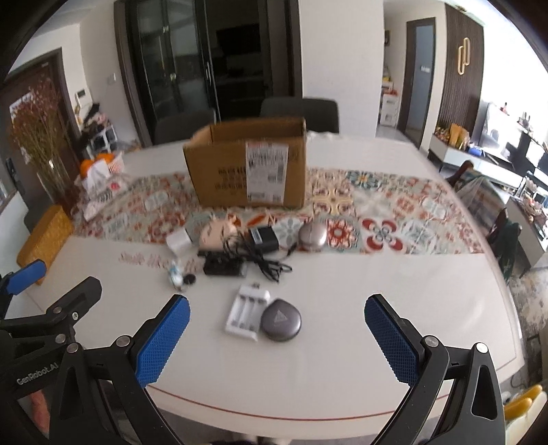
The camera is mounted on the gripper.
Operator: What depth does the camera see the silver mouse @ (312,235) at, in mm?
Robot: Roughly 352 mm
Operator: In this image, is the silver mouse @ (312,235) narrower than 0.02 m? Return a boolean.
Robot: False
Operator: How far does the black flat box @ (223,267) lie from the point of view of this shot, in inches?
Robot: Roughly 12.8 in
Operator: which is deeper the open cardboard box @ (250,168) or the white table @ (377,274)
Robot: The open cardboard box
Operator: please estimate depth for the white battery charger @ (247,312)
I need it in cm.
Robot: Roughly 28.8 cm
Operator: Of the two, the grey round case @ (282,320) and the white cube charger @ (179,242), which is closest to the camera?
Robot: The grey round case
